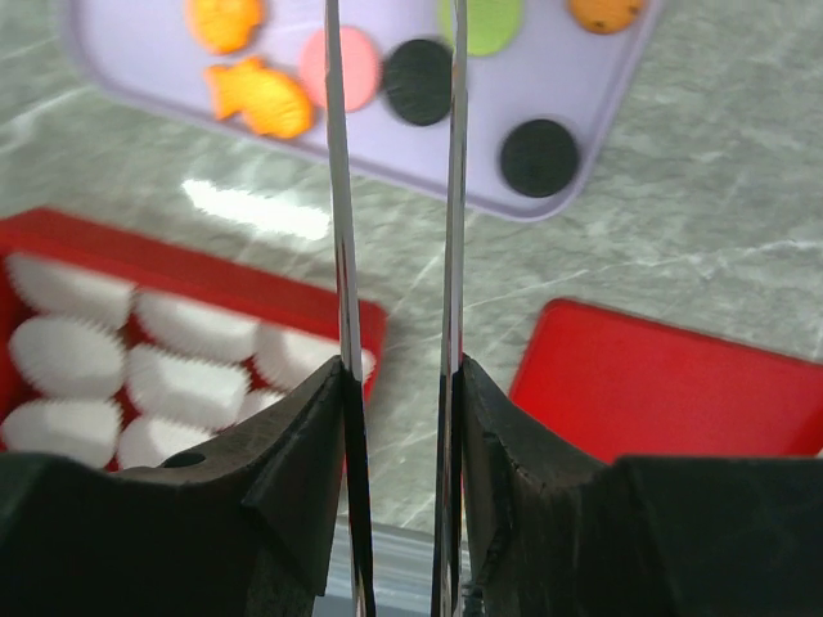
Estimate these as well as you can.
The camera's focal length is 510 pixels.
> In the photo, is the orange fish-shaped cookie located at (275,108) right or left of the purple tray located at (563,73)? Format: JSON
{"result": "left"}
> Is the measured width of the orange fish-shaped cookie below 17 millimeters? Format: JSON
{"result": false}
